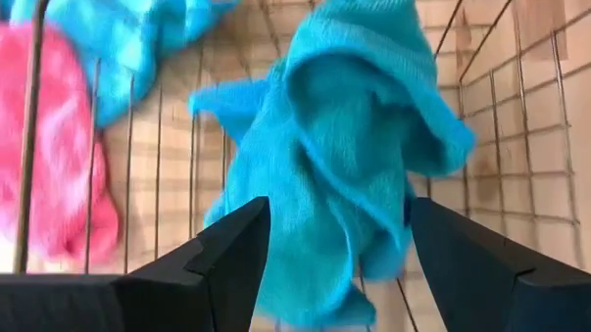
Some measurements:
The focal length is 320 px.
The camera is staying still. Which way should the pink towel at [57, 242] move so it's centred from side to side in the photo?
Options: left | right
right

moving the gripper 40 centimeters forward: do the fingertips end up short of the cloth at [129, 22]?
Options: Yes | No
No

Given the location of the pink towel at [57, 242], what camera-frame translation (left/right, up/down, forward/back) would bring the cloth at [129, 22] to it?
Options: 4.6 centimeters right, 19.2 centimeters down, 2.4 centimeters back | 4.6 centimeters left, 19.2 centimeters up, 2.4 centimeters back | 4.6 centimeters right, 19.2 centimeters up, 2.4 centimeters back | 4.6 centimeters left, 19.2 centimeters down, 2.4 centimeters back
4.6 centimeters left, 19.2 centimeters down, 2.4 centimeters back

